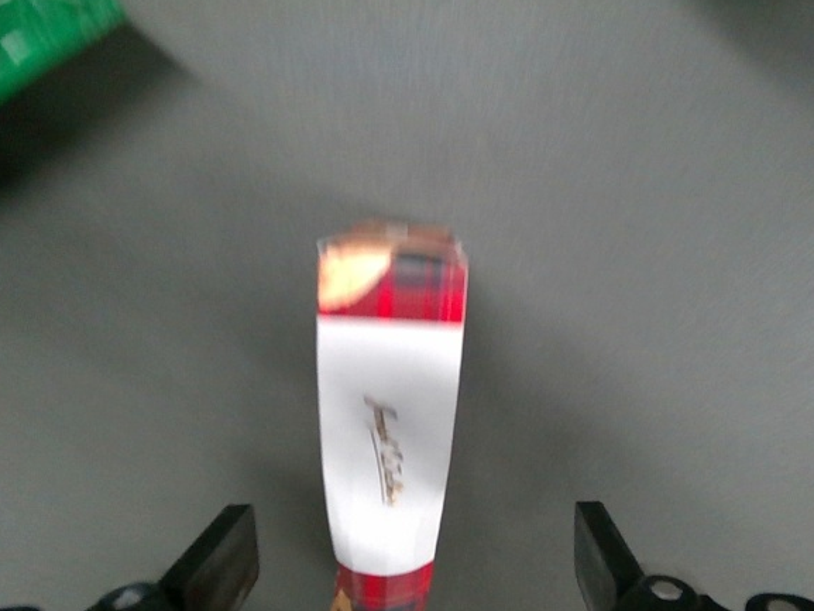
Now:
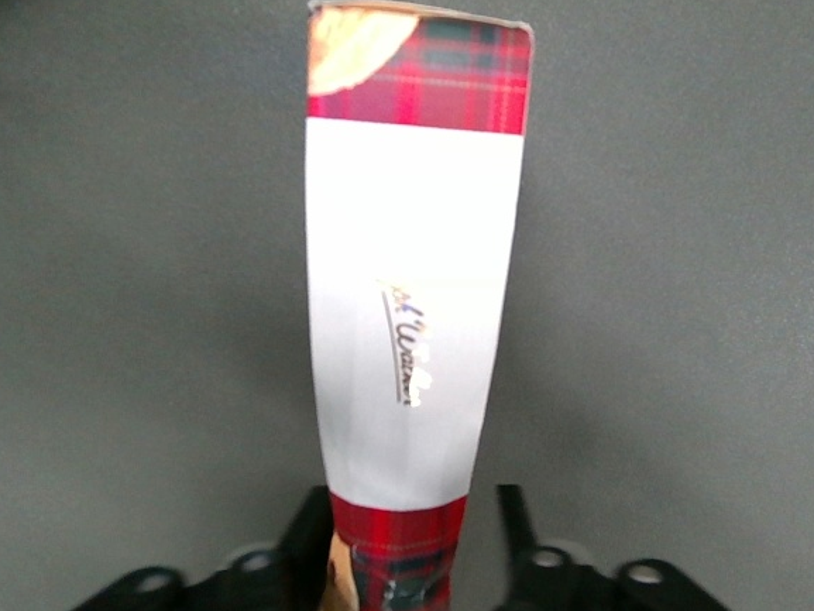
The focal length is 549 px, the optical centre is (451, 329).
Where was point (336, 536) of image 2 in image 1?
[342, 593]
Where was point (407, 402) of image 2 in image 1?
[391, 515]
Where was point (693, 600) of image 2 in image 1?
on the gripper
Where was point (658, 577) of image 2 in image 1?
on the gripper
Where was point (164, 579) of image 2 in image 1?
on the gripper
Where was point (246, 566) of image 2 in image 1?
on the gripper
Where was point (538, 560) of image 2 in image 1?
on the gripper
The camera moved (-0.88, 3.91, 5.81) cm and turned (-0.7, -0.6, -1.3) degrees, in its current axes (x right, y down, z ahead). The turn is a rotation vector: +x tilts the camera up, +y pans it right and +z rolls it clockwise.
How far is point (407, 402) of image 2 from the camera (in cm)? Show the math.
Match in image 1: (391, 515)
Lens distortion: small
With the camera's turn undone = (391, 515) rotated by (0.7, 0.6, 1.3) degrees = (393, 506)
Disparity in y = 506 - 402 = 104 px
Pixels from centre = 506 - 329 = 177 px
Depth = (focal length * move down - pixels from centre * move ahead) / disparity = (549 * 3.91 - 177 * 5.81) / 104 = (2146.59 - 1028.37) / 104 = 1118.22 / 104 = 10.8 cm
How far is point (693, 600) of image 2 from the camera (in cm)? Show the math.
Match in image 1: it moves with the camera, so can't triangulate
Estimated depth ≈ 9.8 cm
